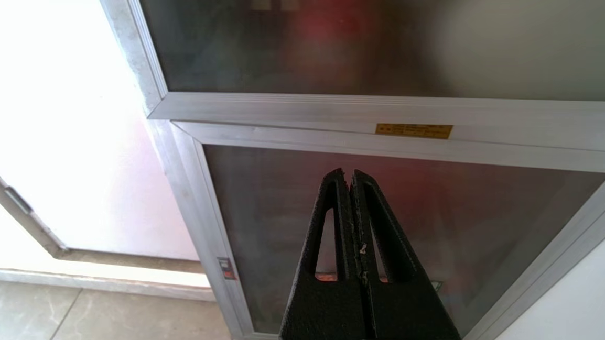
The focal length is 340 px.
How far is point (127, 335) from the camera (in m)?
1.13
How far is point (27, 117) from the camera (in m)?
0.73
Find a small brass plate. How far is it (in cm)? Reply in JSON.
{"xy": [413, 131], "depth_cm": 40.7}
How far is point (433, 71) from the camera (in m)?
0.36
